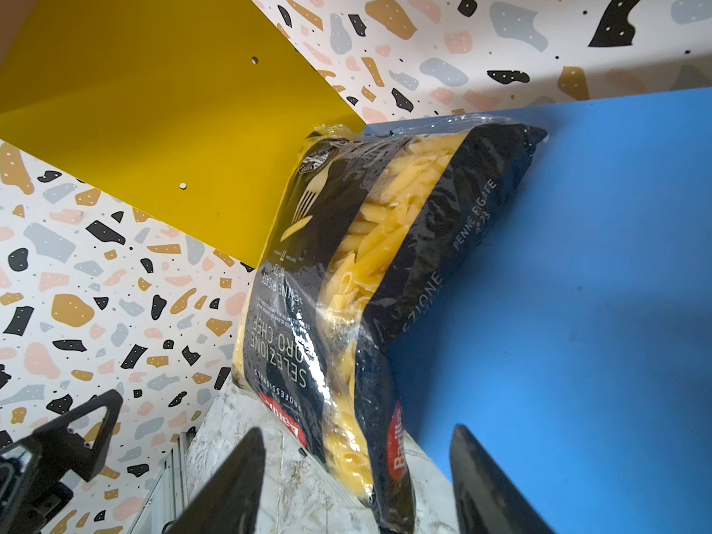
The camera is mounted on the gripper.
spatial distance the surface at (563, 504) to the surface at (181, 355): 75 centimetres
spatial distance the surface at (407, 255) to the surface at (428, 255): 1 centimetre
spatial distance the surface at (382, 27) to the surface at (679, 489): 43 centimetres
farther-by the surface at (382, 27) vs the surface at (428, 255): 21 centimetres
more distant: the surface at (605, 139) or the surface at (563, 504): the surface at (605, 139)
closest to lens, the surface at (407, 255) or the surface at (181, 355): the surface at (407, 255)
